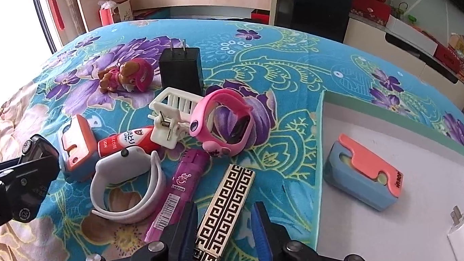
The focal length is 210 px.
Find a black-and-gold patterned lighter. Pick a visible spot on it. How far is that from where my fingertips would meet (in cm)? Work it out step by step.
Where the fingertips would meet: at (223, 211), depth: about 12.9 cm
Black-and-gold patterned lighter: at (223, 220), depth: about 13.1 cm
Forward = object depth - fingertip depth = 13.1 - 12.9 = 0.2 cm
Right of the fingertips: about 0.0 cm
Down from the fingertips: about 0.6 cm
Total distance = sqrt(forward^2 + right^2 + down^2) = sqrt(0.2^2 + 0.0^2 + 0.6^2) = 0.6 cm
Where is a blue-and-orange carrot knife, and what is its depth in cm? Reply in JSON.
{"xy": [363, 176], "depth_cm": 13.0}
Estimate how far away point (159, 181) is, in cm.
13.4
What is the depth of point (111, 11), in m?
0.944
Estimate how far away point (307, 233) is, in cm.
12.7
